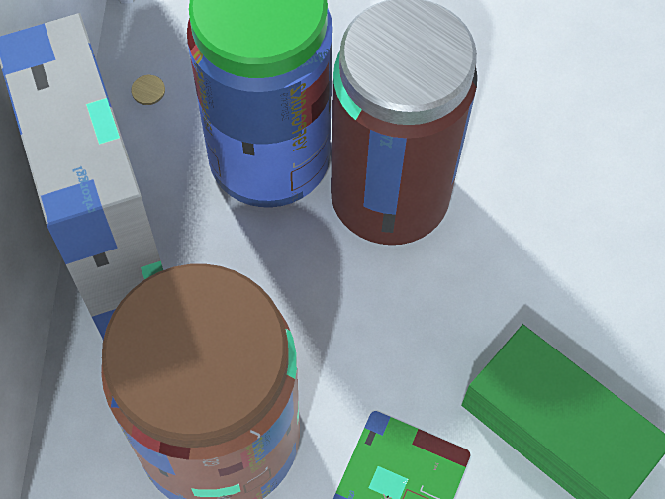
From the viewpoint of this photo, the jar near column 400, row 118 is 49.9 centimetres away.
In camera coordinates, the block near column 565, row 420 has a depth of 54.3 centimetres.
The image puts the box near column 78, row 161 at a depth of 44.1 centimetres.
The point at column 392, row 1 is at a depth of 51.6 centimetres.
